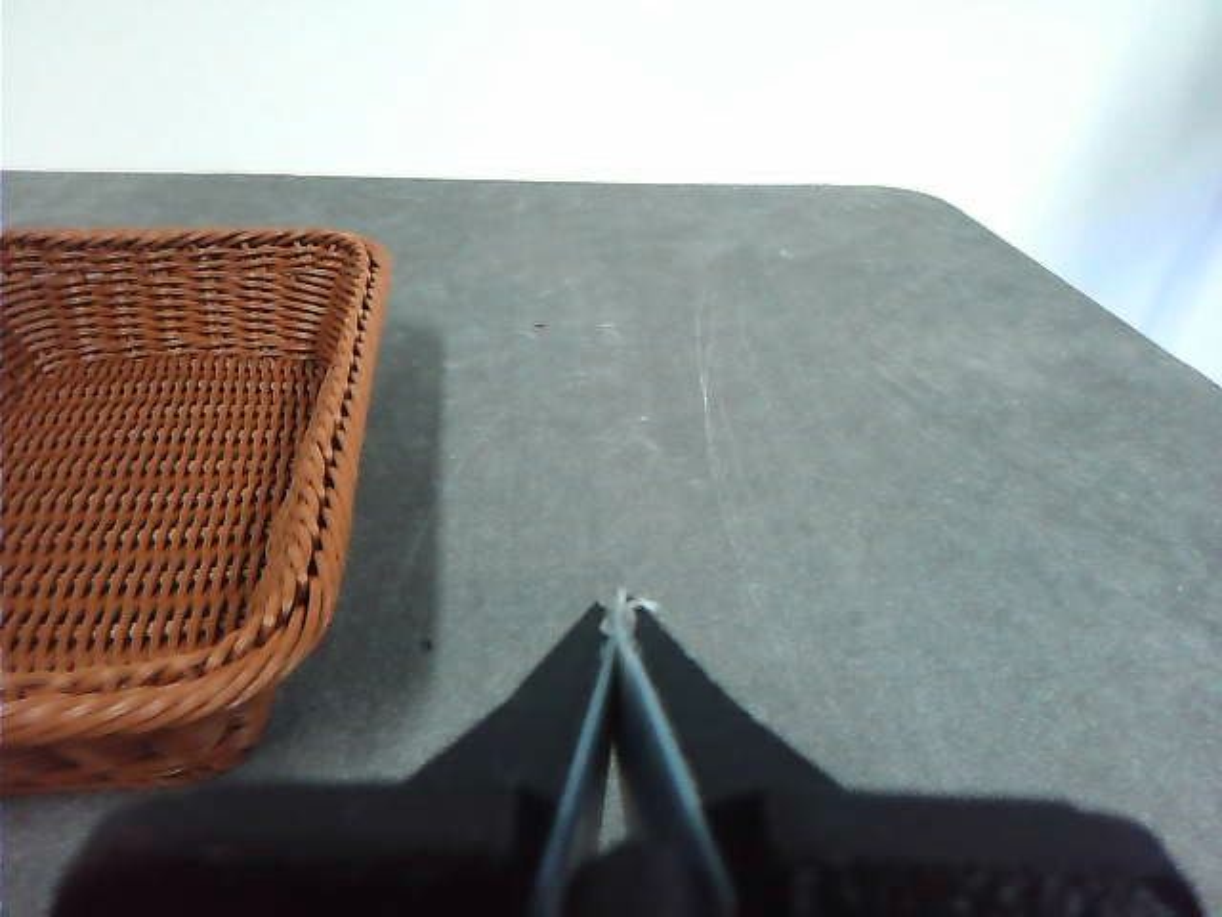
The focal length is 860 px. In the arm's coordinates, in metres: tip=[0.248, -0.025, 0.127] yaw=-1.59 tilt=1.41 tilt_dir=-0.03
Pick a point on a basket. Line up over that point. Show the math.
Basket: pixel (188, 367)
Spot straight below the gripper: below the picture
Error right in the picture ≈ -0.197 m
Error up in the picture ≈ 0.262 m
Picture right, in the arm's axes = (cos(yaw), sin(yaw)) = (cos(-1.59), sin(-1.59)) = (-0.019, -1.000)
Picture up, in the arm's axes = (-sin(yaw), cos(yaw)) = (1.000, -0.019)
Move = error right * picture right + error up * picture up = -0.197 * (-0.019, -1.000) + 0.262 * (1.000, -0.019) = (0.266, 0.192) m
Goal = tip + move = (0.248, -0.025) + (0.266, 0.192) = (0.514, 0.167) m
Distance to move = sqrt(0.266^2 + 0.192^2) = 0.328 m
Lined up already (within 0.02 m)? 0.328 >= 0.02, so no
